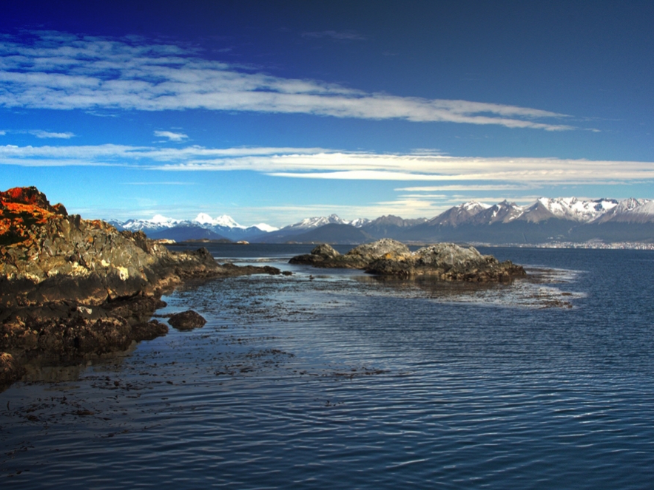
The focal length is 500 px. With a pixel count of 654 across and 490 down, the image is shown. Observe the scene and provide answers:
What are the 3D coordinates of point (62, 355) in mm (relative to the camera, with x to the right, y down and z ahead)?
(-11551, 4831, 22153)

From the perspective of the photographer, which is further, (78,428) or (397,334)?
(397,334)

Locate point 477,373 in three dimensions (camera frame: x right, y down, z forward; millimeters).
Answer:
(6118, 5235, 20057)

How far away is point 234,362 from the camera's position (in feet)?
71.0

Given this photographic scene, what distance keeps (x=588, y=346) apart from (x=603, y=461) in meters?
15.9

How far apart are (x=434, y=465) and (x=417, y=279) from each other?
6149cm

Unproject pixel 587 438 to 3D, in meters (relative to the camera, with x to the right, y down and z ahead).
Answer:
(7.03, 5.24, 13.26)

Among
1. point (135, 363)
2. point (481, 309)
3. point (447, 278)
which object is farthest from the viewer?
point (447, 278)

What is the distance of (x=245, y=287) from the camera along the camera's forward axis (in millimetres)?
59252

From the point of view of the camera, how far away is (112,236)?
36420mm

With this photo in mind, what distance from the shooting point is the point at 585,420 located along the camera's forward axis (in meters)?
14.6

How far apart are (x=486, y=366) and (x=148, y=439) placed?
14.1 metres

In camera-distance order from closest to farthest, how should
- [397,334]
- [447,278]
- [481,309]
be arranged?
1. [397,334]
2. [481,309]
3. [447,278]

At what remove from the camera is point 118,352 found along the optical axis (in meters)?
23.3

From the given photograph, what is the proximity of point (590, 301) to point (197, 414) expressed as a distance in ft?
144

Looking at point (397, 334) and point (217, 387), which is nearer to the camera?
point (217, 387)

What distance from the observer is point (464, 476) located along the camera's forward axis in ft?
36.2

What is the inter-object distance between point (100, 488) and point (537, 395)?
1366 cm

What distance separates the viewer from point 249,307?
135 feet

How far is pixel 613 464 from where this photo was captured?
11.8 metres

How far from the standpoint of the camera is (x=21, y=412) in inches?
593

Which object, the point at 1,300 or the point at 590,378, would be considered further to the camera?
the point at 1,300

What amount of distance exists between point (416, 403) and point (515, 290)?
151 feet
